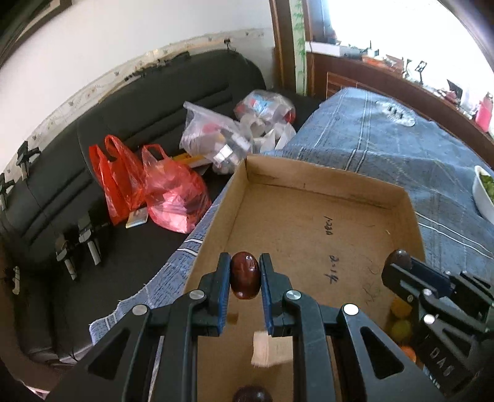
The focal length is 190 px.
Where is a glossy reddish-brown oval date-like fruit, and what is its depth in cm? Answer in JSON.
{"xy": [244, 267], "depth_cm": 10.4}
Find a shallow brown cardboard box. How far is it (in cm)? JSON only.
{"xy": [278, 204], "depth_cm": 20.1}
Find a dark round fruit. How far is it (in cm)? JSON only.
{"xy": [398, 257], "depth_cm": 11.0}
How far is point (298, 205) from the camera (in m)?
0.20
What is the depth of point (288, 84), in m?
1.09
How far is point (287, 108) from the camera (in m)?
0.73
